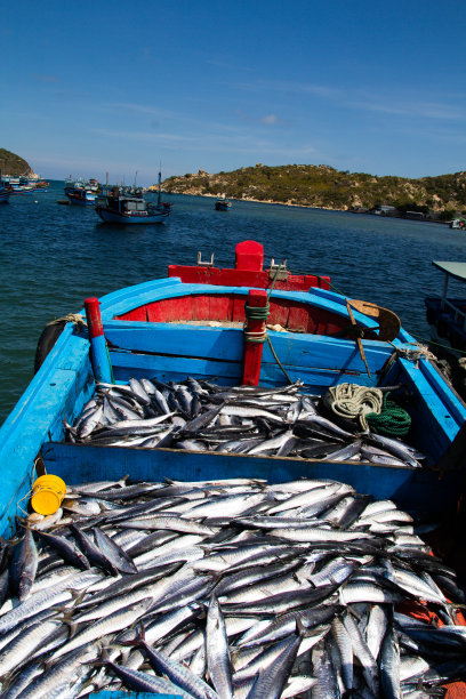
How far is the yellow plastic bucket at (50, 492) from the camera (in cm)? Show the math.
Edge pixels: (48, 474), (48, 515)
Actual size ≈ 34.9 cm
Size in pixels = 515 − 474 = 41 px
Focal length ≈ 410 px
Depth = focal length × actual size / size in pixels = 410 × 34.9 / 41 = 349.0 cm
